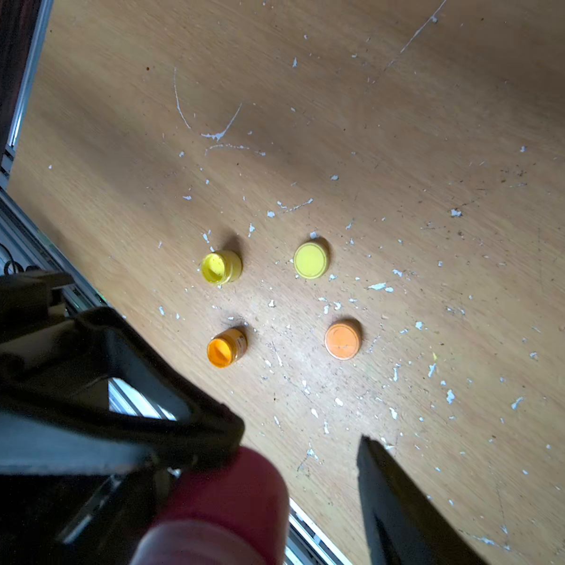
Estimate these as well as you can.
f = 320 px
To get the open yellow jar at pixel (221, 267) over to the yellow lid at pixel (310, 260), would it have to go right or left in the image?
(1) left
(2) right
2
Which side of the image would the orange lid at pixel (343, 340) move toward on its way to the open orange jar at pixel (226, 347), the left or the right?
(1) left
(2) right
1
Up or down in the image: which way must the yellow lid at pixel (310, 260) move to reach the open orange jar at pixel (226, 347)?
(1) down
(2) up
1
